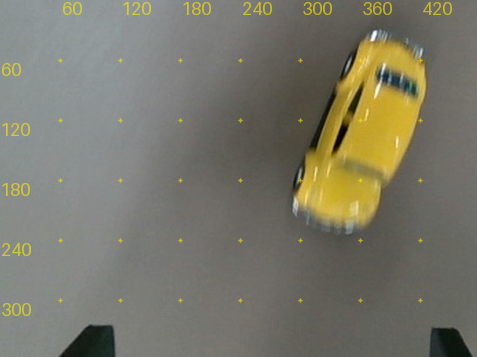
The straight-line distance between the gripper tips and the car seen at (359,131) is 128 mm.
